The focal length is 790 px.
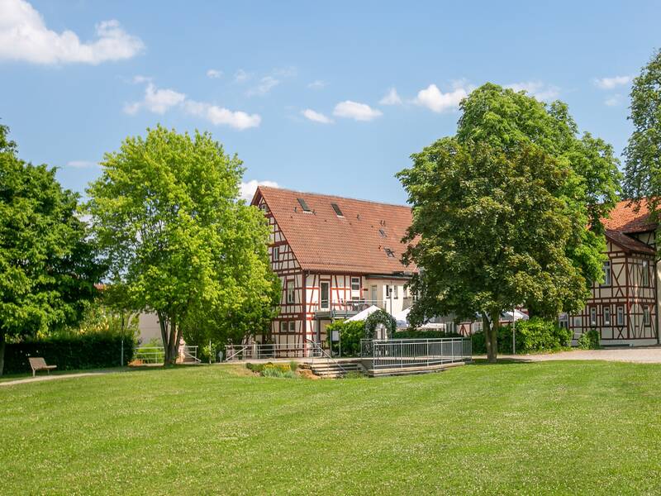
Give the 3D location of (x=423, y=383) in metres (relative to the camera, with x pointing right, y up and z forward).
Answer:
(2.98, -4.33, 25.25)

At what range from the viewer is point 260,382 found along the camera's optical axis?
27156 millimetres

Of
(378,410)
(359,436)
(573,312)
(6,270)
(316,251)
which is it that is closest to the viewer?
(359,436)

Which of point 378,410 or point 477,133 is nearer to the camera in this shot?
point 378,410

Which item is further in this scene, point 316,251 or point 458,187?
point 316,251

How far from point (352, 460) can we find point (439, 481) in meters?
1.90

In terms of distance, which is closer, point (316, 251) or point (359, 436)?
point (359, 436)

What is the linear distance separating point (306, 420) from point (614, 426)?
20.3 feet

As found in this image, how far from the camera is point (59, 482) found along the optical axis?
11992 millimetres

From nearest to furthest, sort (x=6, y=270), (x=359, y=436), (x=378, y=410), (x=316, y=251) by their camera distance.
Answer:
(x=359, y=436) → (x=378, y=410) → (x=6, y=270) → (x=316, y=251)

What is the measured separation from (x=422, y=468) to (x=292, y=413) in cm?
666

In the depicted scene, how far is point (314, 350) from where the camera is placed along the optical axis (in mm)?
50500

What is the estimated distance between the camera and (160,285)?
35.7m

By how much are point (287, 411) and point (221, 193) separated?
21.7 metres

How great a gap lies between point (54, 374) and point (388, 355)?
14.8 meters

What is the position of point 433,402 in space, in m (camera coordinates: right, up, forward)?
(2.56, -3.83, 19.58)

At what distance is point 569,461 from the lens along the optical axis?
1180 cm

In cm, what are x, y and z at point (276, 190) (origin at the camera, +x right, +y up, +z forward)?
(-389, 412, 5659)

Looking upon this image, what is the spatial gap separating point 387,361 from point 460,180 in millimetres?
9034

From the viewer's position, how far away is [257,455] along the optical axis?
13.1 metres

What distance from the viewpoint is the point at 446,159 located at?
37.3 m

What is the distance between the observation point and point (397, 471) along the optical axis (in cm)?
1164

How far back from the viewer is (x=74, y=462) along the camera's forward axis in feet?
43.4
